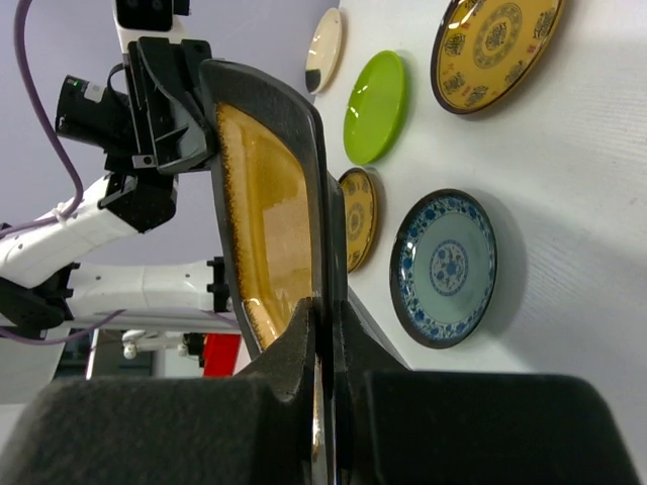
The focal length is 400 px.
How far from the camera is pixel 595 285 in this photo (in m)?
0.253

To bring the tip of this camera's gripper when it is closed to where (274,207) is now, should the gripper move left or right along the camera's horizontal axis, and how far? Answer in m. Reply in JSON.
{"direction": "left", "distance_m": 0.028}

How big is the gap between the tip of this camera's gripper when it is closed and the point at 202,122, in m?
0.170

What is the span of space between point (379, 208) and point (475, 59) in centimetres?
20.0

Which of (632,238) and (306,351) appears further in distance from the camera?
(632,238)

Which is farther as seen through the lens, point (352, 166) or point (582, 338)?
point (352, 166)

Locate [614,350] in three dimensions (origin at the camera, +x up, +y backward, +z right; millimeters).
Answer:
(-64, -239, 174)

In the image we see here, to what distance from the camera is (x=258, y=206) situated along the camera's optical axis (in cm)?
24.9

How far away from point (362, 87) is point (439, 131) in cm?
19.8

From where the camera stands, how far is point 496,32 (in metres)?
0.354

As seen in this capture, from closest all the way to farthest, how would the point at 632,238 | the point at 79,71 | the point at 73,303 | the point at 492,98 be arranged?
the point at 632,238
the point at 492,98
the point at 73,303
the point at 79,71

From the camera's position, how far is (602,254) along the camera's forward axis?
0.252 metres

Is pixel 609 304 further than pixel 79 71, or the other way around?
pixel 79 71

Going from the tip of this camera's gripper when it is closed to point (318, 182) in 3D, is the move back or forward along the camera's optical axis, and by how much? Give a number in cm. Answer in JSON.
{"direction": "back", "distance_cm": 2.3}

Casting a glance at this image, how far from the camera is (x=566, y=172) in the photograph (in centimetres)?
28.1

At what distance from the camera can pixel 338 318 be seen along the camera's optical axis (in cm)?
11.7

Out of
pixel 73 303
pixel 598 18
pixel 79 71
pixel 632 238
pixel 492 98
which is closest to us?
pixel 632 238

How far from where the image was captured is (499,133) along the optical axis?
0.342 m

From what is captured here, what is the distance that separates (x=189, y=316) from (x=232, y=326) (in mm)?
128

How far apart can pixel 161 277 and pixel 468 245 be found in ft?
1.385

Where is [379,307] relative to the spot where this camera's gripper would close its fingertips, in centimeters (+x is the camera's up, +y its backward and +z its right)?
(-5.2, -33.2, 6.4)

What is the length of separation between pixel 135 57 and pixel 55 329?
1.567 ft

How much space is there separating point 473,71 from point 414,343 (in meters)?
0.274

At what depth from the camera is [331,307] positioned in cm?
12.6

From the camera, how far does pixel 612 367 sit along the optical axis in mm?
239

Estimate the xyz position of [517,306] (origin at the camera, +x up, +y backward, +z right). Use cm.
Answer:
(-4.7, -30.5, 14.6)

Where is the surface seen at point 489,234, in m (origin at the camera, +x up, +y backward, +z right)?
(0.008, -0.324, 0.132)
